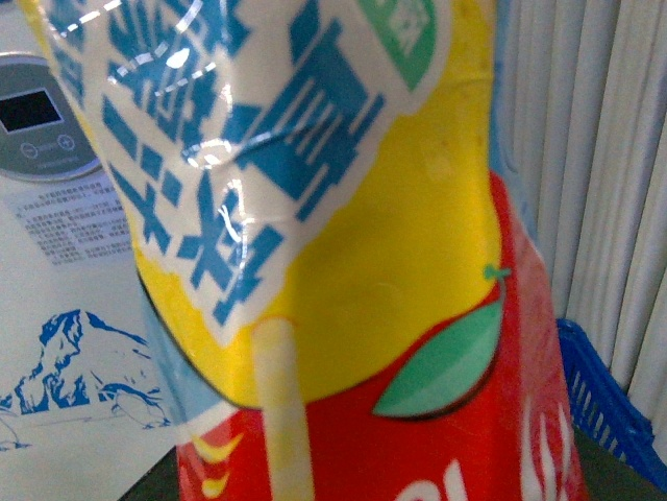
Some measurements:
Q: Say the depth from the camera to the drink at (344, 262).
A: I'd estimate 62 millimetres.
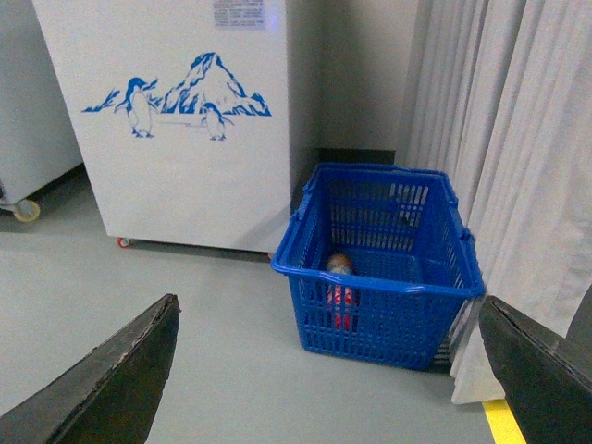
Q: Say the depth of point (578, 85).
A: I'd estimate 353 millimetres.
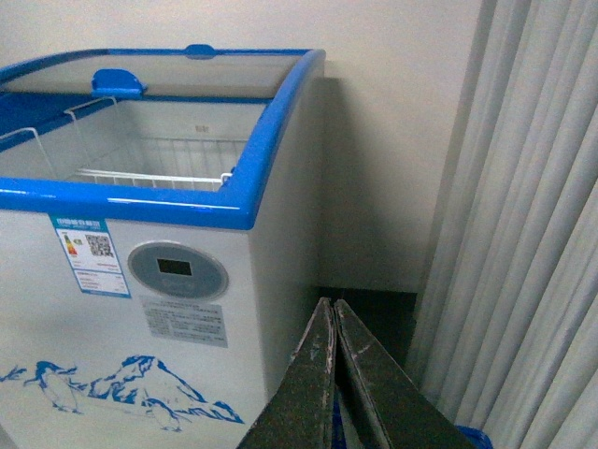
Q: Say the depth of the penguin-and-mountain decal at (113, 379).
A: I'd estimate 498 millimetres.
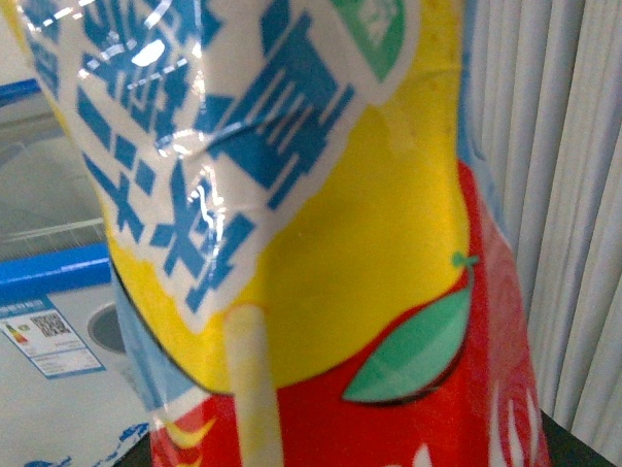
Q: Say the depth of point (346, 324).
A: I'd estimate 62 millimetres.
